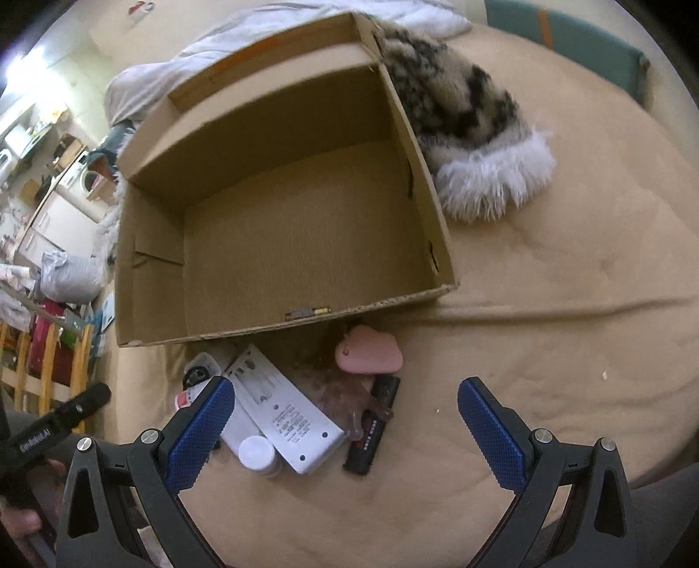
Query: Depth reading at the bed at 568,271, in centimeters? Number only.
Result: 18.4
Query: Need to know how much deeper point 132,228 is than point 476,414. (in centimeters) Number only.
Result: 12.0
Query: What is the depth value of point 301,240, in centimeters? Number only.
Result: 25.3
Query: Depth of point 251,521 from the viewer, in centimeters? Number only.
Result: 16.9
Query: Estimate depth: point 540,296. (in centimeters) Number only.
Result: 18.5
